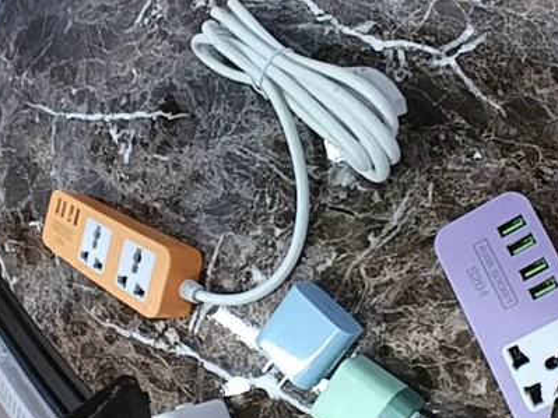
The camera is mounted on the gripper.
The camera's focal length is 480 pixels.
Which way should the wrist camera pan, left or right, to bring the green plug at (365, 406) to the middle of the image?
Answer:
Right
Which side of the photo, bottom or top, should a crop start from so that the green plug at (365, 406) disappears before the purple power strip at (511, 283)?
Answer:
Bottom
Which way does the orange plastic power strip at (132, 259) travel if it's shoved outward, away from the photo's middle, right or left?
Answer:
Left
Facing the camera, which way do I nudge the purple power strip at (511, 283) so it gets nearer the green plug at (365, 406), my left or right?
Answer:
Right
Sweeping across the image from its left edge, which of the blue plug at (309, 334) or the orange plastic power strip at (132, 259) would the gripper draw level with first?
Answer:
The orange plastic power strip
If this picture were rotated 90 degrees counterclockwise, which of the orange plastic power strip at (132, 259) or the green plug at (365, 406) would be further left?
Answer:
The orange plastic power strip
